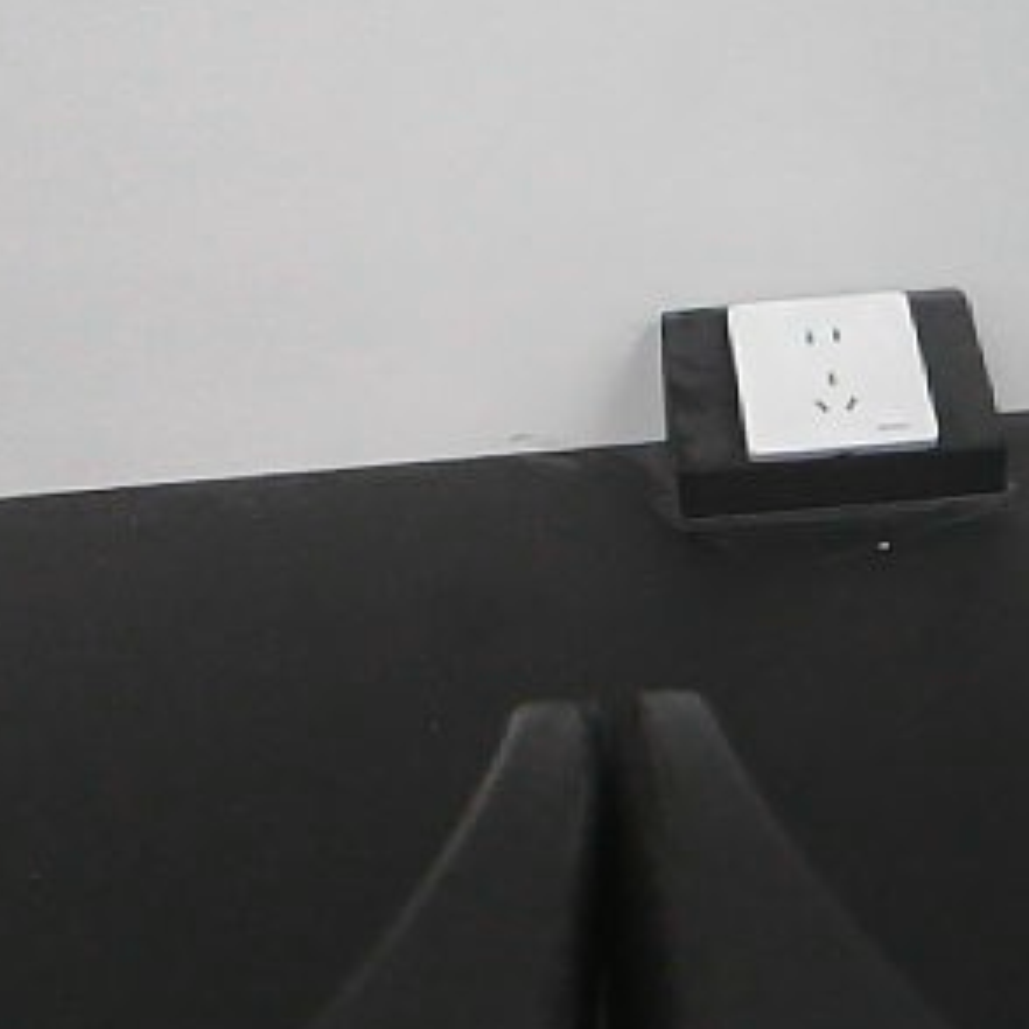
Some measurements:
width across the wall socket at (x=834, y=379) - 85 millimetres
